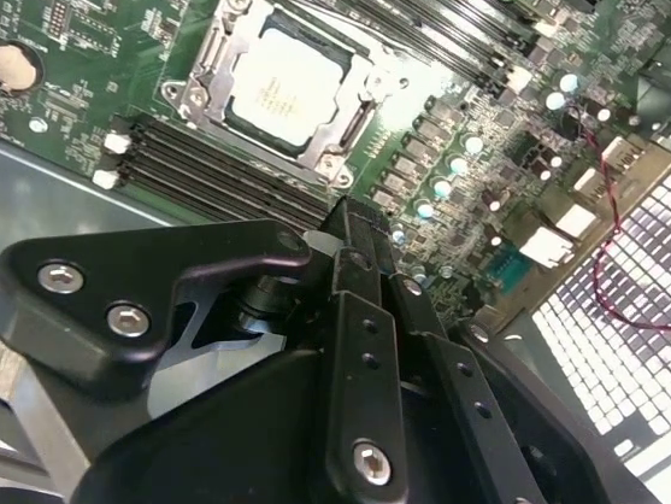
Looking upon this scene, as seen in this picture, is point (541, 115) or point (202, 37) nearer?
point (202, 37)

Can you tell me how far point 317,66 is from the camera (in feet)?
0.70

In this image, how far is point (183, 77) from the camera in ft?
0.73

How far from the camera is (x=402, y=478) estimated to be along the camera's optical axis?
0.07 m

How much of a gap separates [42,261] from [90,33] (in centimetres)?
18.3

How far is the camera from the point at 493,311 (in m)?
0.27

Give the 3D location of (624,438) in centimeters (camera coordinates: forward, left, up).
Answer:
(18.4, -11.1, -7.2)

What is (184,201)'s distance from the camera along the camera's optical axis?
0.832ft

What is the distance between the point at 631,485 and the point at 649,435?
0.11m

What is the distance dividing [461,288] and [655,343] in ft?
0.38

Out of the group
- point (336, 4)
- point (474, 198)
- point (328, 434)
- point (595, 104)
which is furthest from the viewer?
point (474, 198)

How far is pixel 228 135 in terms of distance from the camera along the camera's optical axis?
236 millimetres

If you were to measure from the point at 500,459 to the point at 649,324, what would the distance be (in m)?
0.15

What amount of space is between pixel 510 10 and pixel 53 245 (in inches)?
8.27

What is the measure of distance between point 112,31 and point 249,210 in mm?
105

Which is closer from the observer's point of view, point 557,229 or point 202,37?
point 202,37

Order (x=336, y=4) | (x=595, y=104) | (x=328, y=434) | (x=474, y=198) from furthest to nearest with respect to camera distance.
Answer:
(x=474, y=198)
(x=595, y=104)
(x=336, y=4)
(x=328, y=434)

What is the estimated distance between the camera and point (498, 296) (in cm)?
28.4

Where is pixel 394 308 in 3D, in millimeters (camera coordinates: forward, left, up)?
(120, -15, -14)

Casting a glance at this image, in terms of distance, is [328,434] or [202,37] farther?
[202,37]

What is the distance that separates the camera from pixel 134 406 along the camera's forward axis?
0.232 ft

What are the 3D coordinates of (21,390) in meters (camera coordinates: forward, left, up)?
(0.070, 0.047, -0.021)

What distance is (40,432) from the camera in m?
0.07
